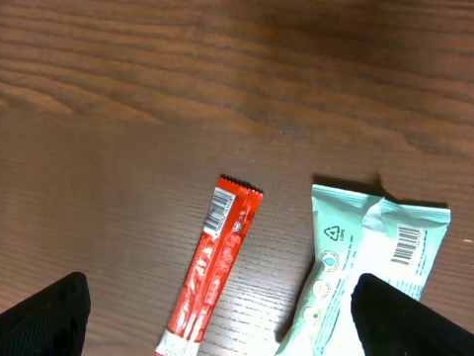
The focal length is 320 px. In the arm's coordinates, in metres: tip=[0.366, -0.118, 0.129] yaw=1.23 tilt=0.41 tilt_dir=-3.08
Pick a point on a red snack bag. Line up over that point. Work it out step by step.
Red snack bag: at (236, 201)
Going straight down, the gripper lands at: (247, 212)
Error right in the image ≈ -0.007 m
Error up in the image ≈ 0.008 m
Image right, in the arm's axes = (cos(yaw), sin(yaw)) = (cos(1.23), sin(1.23)) = (0.334, 0.942)
Image up, in the arm's axes = (-sin(yaw), cos(yaw)) = (-0.942, 0.334)
Move = error right × image right + error up × image up = -0.007 × (0.334, 0.942) + 0.008 × (-0.942, 0.334) = (-0.010, -0.004) m
Goal = tip + move = (0.366, -0.118) + (-0.010, -0.004) = (0.356, -0.122) m
Length of the move = √((-0.010)² + (-0.004)²) = 0.011 m
Lined up already (within 0.02 m)? 0.011 < 0.02, so yes
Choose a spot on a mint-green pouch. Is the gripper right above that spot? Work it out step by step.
Mint-green pouch: at (378, 236)
Going straight down, the gripper lands at: (247, 212)
Error right in the image ≈ 0.081 m
Error up in the image ≈ -0.008 m
Image right, in the arm's axes = (cos(yaw), sin(yaw)) = (cos(1.23), sin(1.23)) = (0.334, 0.942)
Image up, in the arm's axes = (-sin(yaw), cos(yaw)) = (-0.942, 0.334)
Move = error right × image right + error up × image up = 0.081 × (0.334, 0.942) + (-0.008) × (-0.942, 0.334) = (0.035, 0.074) m
Goal = tip + move = (0.366, -0.118) + (0.035, 0.074) = (0.401, -0.044) m
Length of the move = √(0.035² + 0.074²) = 0.082 m
Lined up (within 0.02 m)? 0.082 ≥ 0.02, so no
